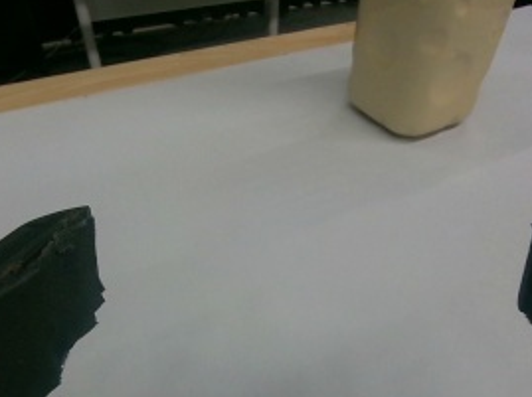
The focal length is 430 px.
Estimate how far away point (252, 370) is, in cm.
18.9
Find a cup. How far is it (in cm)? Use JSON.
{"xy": [434, 18], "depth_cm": 26.4}
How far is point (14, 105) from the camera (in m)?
0.389
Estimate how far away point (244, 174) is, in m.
0.292
